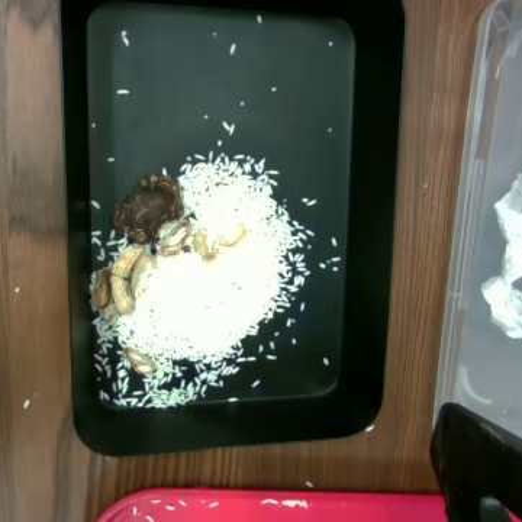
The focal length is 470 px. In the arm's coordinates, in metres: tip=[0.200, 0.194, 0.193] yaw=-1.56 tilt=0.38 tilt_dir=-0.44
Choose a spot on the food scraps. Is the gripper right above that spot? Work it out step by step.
Food scraps: at (150, 210)
Spot straight below the gripper: (151, 277)
Error right in the picture ≈ -0.002 m
Error up in the picture ≈ 0.041 m
Picture right, in the arm's axes = (cos(yaw), sin(yaw)) = (cos(-1.56), sin(-1.56)) = (0.011, -1.000)
Picture up, in the arm's axes = (-sin(yaw), cos(yaw)) = (1.000, 0.011)
Move = error right × picture right + error up × picture up = -0.002 × (0.011, -1.000) + 0.041 × (1.000, 0.011) = (0.041, 0.002) m
Target = tip + move = (0.200, 0.194) + (0.041, 0.002) = (0.241, 0.196) m
Length of the move = √(0.041² + 0.002²) = 0.041 m
Lined up (within 0.02 m)? 0.041 ≥ 0.02, so no
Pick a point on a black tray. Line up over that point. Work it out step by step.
Black tray: at (222, 58)
Spot straight below the gripper: (151, 277)
Error right in the picture ≈ 0.042 m
Error up in the picture ≈ 0.134 m
Picture right, in the arm's axes = (cos(yaw), sin(yaw)) = (cos(-1.56), sin(-1.56)) = (0.011, -1.000)
Picture up, in the arm's axes = (-sin(yaw), cos(yaw)) = (1.000, 0.011)
Move = error right × picture right + error up × picture up = 0.042 × (0.011, -1.000) + 0.134 × (1.000, 0.011) = (0.134, -0.041) m
Target = tip + move = (0.200, 0.194) + (0.134, -0.041) = (0.334, 0.153) m
Length of the move = √(0.134² + (-0.041)²) = 0.140 m
Lined up before the move (within 0.02 m)? 0.140 ≥ 0.02, so no
